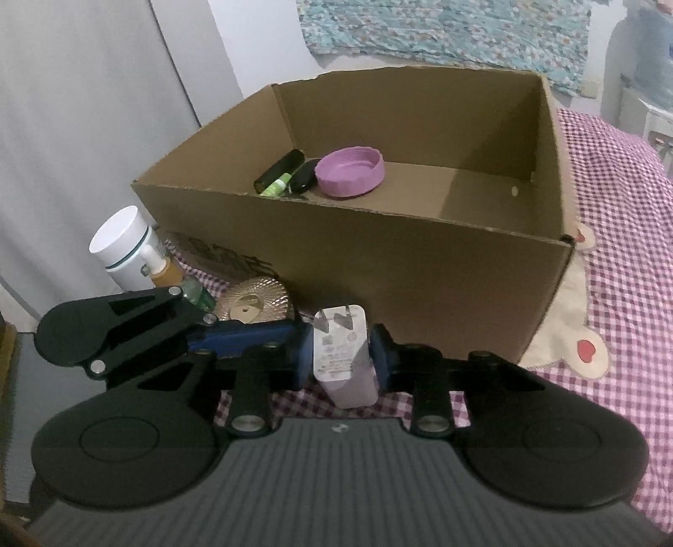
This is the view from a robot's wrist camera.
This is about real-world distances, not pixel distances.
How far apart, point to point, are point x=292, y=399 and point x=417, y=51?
139.2 cm
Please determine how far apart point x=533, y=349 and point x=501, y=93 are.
23.1 cm
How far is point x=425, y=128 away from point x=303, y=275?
22.3 cm
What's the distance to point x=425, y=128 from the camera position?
31.7 cm
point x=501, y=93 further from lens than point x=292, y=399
yes
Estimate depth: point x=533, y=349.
18.1 cm
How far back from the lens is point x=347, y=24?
114.7 cm
